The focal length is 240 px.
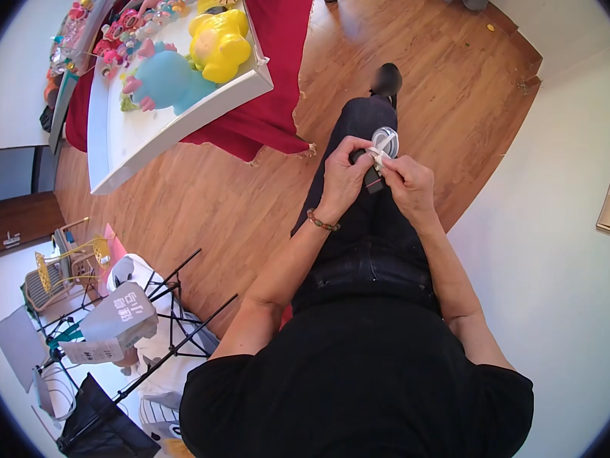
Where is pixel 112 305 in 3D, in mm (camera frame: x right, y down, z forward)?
(-833, 342, 717)

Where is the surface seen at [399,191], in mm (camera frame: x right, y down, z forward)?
(136, -53, 313)

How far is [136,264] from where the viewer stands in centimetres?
130.1

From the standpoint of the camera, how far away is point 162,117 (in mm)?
265

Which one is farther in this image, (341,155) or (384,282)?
(384,282)

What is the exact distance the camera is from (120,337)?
25.30 inches

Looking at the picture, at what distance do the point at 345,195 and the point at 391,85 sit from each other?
63.0 centimetres

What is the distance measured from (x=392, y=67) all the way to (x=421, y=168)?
635 millimetres

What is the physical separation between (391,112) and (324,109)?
0.561 metres

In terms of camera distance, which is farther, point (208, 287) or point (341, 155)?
point (208, 287)

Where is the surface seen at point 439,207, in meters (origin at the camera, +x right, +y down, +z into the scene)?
(0.590, -0.091, 0.905)

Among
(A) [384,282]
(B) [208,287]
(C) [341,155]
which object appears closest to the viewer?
(C) [341,155]

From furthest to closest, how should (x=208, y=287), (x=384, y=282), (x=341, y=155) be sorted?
(x=208, y=287)
(x=384, y=282)
(x=341, y=155)

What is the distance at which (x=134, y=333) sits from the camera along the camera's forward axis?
713 millimetres

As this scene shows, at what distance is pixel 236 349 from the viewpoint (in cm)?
24.4

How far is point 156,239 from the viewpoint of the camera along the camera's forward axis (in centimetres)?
128.7

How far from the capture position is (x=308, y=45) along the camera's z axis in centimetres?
89.2

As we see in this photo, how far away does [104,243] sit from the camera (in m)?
1.370

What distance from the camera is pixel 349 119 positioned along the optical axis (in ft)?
1.290

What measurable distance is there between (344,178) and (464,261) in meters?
0.561

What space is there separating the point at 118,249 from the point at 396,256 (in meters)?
1.936

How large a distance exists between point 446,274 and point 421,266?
6.0 cm
